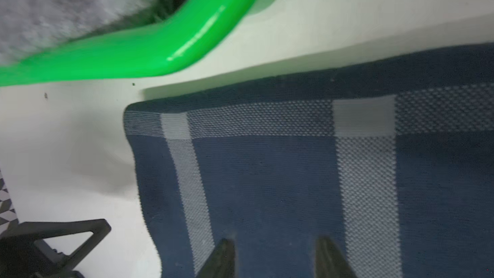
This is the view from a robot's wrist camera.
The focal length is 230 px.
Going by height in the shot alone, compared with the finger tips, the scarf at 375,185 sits higher.
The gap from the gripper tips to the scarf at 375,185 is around 3 inches.
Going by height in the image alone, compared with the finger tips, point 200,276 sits lower.
